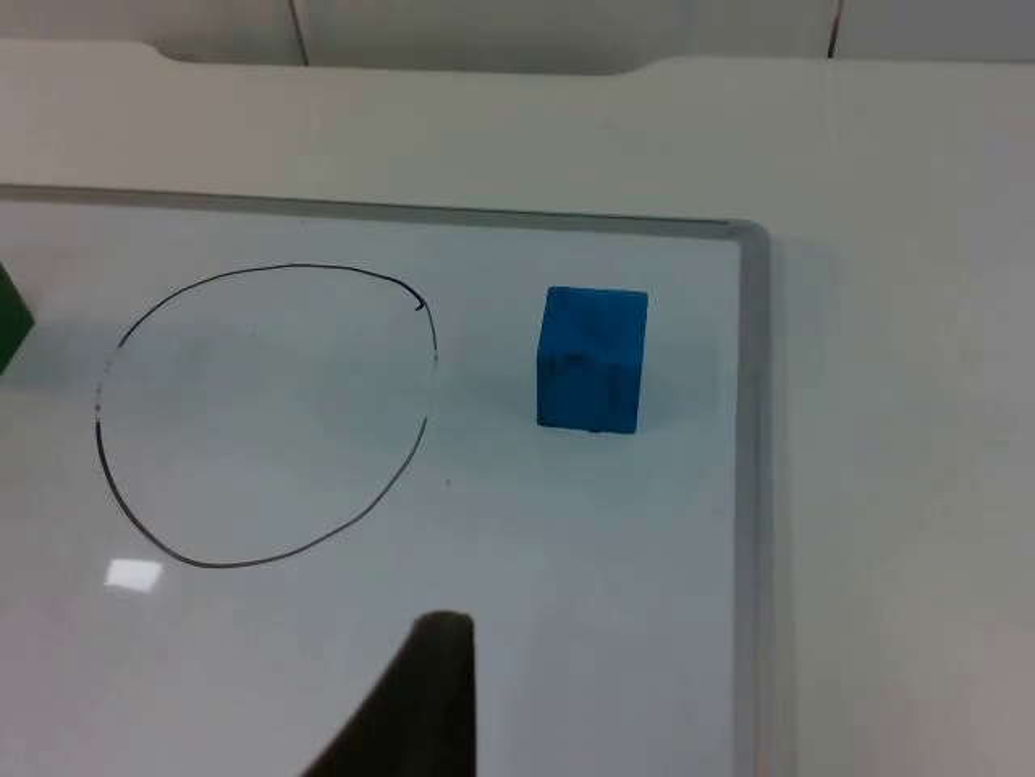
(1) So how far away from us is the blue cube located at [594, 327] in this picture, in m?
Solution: 0.454 m.
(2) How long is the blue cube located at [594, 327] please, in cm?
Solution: Maybe 6.6 cm.
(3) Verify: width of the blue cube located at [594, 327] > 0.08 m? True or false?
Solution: False
